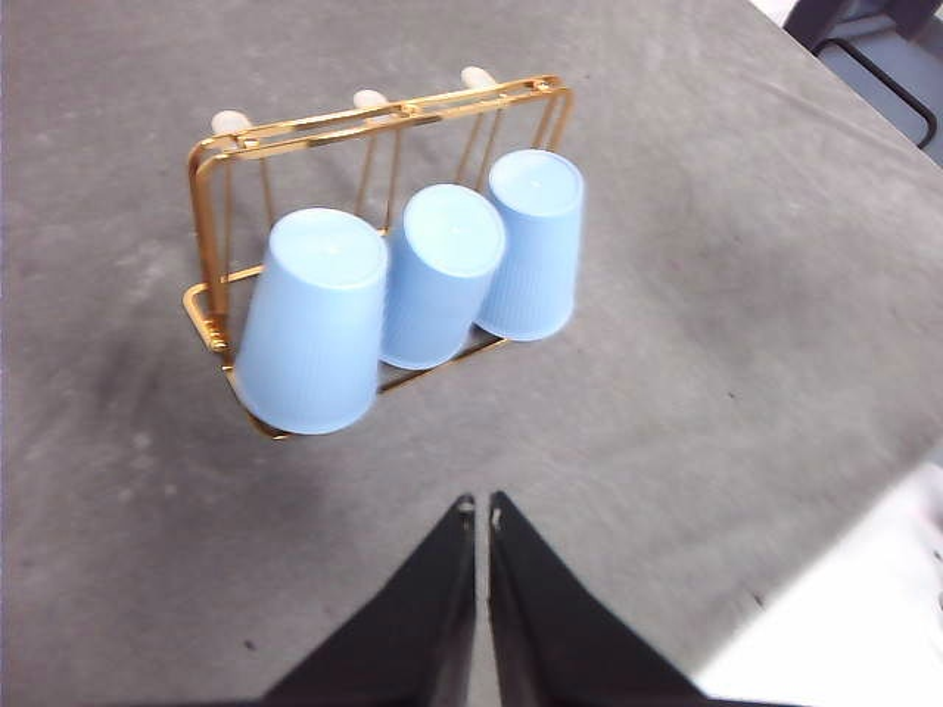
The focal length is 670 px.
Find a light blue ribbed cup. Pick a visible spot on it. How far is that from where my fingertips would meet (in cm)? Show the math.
Where the fingertips would meet: at (487, 514), depth ≈ 12.3 cm
Light blue ribbed cup: at (310, 349), depth ≈ 33.6 cm
Ahead = object depth − fingertip depth = 33.6 − 12.3 = 21.3 cm
Right of the fingertips ≈ -8.8 cm
Down from the fingertips ≈ -3.2 cm
Distance = √(ahead² + right² + down²) = √(21.3² + (-8.8)² + (-3.2)²) = 23.3 cm
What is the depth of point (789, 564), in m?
0.472
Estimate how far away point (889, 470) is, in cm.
54.5
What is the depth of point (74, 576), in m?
0.356
